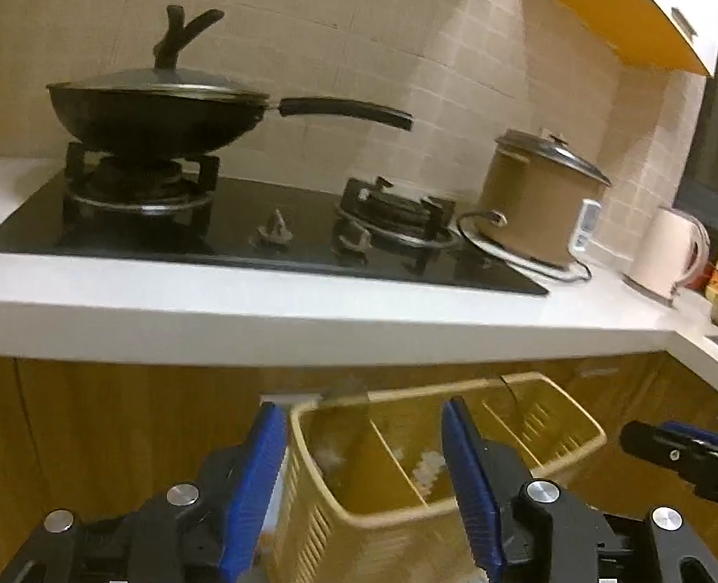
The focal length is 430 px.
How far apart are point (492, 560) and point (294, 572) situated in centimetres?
18.3

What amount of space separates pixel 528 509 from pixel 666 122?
1461mm

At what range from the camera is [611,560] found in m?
0.06

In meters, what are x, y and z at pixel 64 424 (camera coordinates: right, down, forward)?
(-0.272, 0.120, 0.318)

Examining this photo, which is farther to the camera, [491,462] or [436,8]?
[436,8]

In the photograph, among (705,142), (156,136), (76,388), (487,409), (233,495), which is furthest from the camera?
(705,142)

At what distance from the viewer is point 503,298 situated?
21.30 inches

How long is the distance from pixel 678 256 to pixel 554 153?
485 millimetres

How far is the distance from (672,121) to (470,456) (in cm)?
148.3

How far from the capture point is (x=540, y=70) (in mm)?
1009

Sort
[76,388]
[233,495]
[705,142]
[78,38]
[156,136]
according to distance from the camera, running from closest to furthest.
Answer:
1. [233,495]
2. [76,388]
3. [156,136]
4. [78,38]
5. [705,142]

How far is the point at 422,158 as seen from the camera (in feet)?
3.28

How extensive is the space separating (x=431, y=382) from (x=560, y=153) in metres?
0.56

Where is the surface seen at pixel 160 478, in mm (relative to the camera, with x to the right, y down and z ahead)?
(-210, 195, 389)

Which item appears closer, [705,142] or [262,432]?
[262,432]

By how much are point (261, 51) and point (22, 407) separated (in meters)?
0.75

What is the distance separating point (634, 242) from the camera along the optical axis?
3.910 feet

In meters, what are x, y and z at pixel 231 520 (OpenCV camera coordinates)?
(-0.025, 0.044, 0.073)

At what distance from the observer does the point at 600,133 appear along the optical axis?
119.7cm

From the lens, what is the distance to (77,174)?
489 mm

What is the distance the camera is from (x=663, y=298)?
0.92 meters

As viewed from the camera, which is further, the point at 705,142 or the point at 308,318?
the point at 705,142

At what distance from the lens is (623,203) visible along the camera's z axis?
1155 mm
